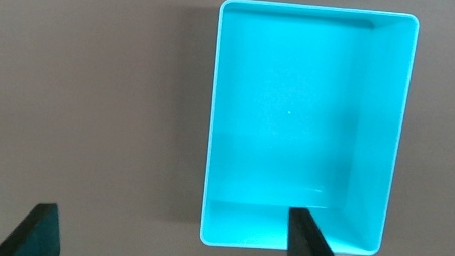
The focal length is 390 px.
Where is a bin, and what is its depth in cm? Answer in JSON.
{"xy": [311, 131], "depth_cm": 59.4}
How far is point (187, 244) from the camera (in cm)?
62.3
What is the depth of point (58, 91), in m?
0.580
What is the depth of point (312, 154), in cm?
60.0
